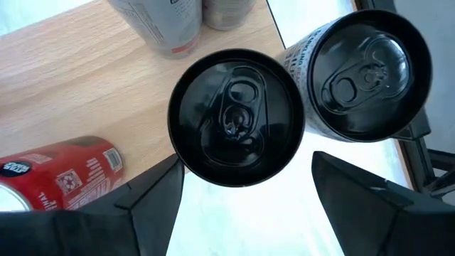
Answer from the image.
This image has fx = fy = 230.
Centering the claw on the silver can at x=165, y=20 means moving it 4.5 cm left and 6.7 cm up.
Relative to the camera, the black-topped can at x=236, y=118 sits at a depth of 8.9 cm.
Seen from the wrist camera, the black-topped can at x=236, y=118 is offset from the fingertips by 0.7 cm left.
Judging by eye, the silver can at x=165, y=20 is 12.9 cm from the camera.
